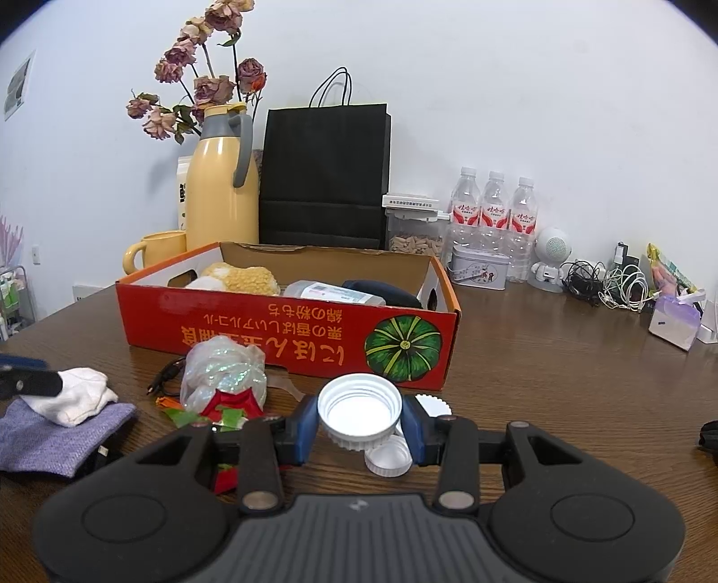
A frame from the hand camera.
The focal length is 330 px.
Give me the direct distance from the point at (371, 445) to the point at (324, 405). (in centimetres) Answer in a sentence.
The real-world distance between the point at (371, 445) and the point at (324, 405) is approximately 2.7 cm.
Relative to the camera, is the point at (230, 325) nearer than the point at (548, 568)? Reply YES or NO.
NO
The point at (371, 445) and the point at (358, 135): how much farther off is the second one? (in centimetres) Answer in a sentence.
Subtracting the depth of the point at (371, 445) from that of the point at (358, 135) gives 41.1 cm.
